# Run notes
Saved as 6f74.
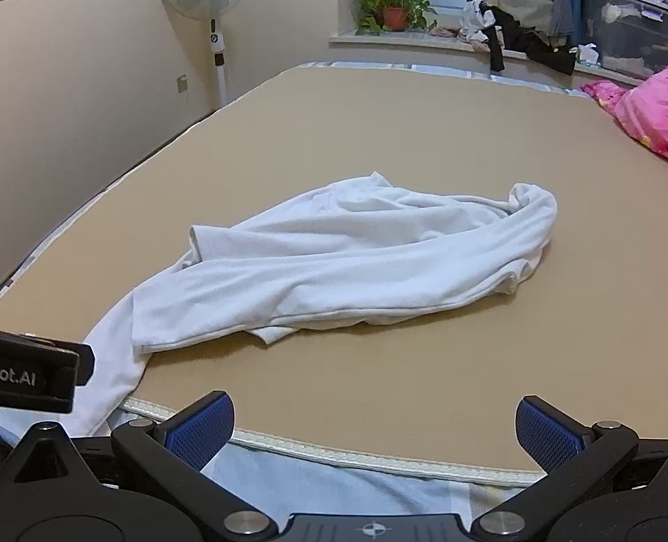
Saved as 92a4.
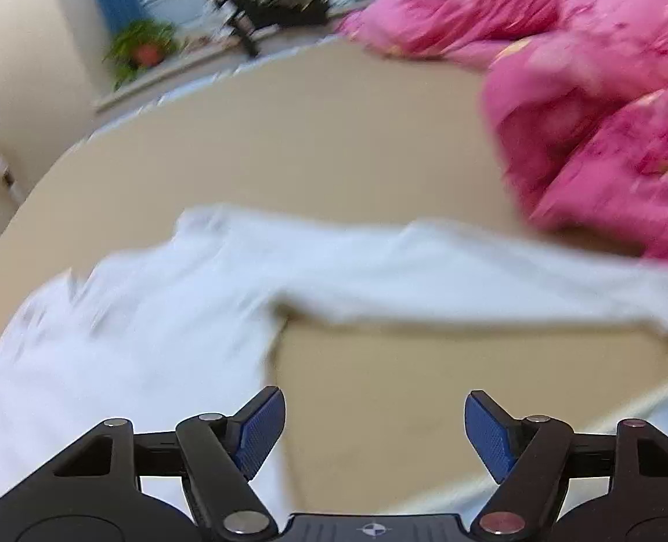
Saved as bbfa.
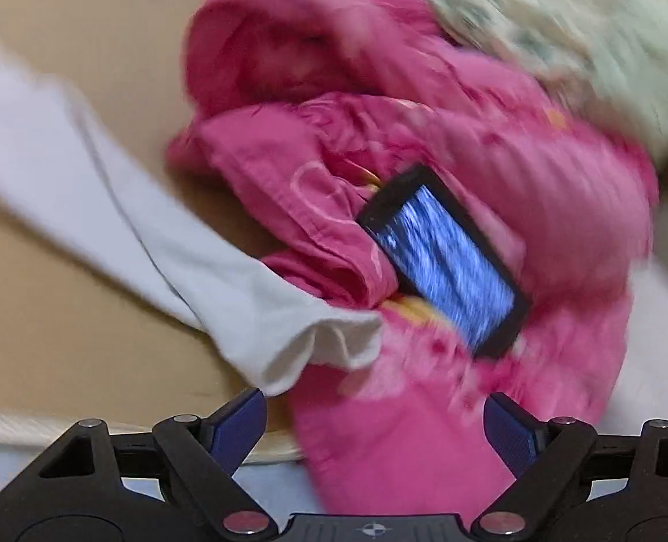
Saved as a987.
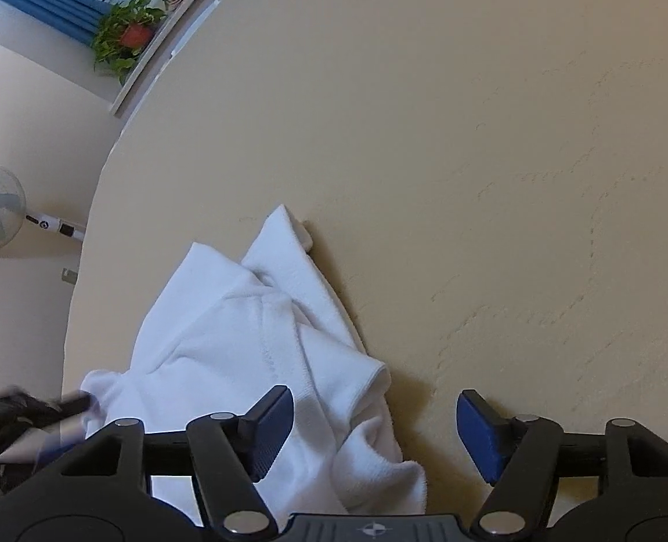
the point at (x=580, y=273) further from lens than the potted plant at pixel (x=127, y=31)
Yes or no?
no
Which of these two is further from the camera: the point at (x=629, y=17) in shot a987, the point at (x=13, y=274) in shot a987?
the point at (x=13, y=274) in shot a987
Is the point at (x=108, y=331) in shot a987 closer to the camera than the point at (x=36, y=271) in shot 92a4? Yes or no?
yes
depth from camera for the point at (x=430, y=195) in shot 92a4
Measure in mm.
528 millimetres
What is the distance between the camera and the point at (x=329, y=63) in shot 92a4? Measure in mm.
1185 millimetres
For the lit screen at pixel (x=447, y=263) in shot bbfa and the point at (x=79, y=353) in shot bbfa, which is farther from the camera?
the lit screen at pixel (x=447, y=263) in shot bbfa
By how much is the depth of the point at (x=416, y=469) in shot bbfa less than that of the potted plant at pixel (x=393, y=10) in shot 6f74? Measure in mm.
2068 millimetres
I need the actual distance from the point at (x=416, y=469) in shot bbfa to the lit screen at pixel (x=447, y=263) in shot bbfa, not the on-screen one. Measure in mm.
165 millimetres
